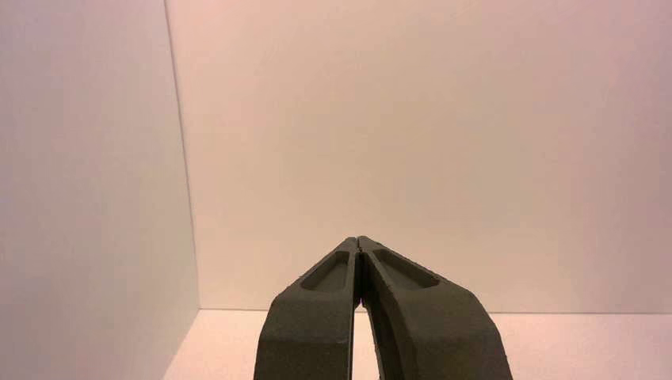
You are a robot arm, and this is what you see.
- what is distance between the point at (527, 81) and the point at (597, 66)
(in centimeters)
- 10.7cm
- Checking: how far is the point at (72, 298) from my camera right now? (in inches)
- 14.5in
